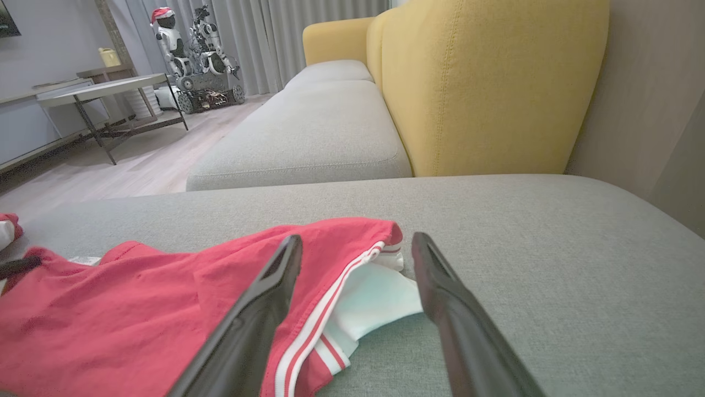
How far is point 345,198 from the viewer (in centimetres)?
40.0

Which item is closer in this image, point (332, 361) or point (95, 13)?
point (332, 361)

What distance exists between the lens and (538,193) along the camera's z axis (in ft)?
1.245

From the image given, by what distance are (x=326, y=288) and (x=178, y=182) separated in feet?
5.113

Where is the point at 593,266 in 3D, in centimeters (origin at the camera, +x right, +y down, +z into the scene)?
(23.5, 4.4, 25.7)

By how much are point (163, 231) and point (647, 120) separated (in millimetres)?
754

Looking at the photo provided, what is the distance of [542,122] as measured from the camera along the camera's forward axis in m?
0.503

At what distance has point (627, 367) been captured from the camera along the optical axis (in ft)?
0.597

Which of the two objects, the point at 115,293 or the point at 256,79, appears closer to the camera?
the point at 115,293

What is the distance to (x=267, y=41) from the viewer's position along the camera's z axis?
3.245 m

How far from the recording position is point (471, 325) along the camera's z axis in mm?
69

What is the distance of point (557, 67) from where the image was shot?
1.476 ft

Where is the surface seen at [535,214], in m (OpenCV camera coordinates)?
(0.226, -0.007, 0.333)

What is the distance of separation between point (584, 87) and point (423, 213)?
0.417 m

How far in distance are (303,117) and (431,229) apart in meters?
0.661

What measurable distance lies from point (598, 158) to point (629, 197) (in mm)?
164

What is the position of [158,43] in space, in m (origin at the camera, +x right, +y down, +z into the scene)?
(-2.264, -2.065, 3.059)

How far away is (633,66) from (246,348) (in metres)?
0.667

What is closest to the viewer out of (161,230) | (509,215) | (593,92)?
(509,215)

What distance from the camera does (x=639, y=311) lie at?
21.4 centimetres

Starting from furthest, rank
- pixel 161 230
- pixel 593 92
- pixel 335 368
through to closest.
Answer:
pixel 593 92 → pixel 161 230 → pixel 335 368

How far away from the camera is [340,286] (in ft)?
0.656

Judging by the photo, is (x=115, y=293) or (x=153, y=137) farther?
(x=153, y=137)
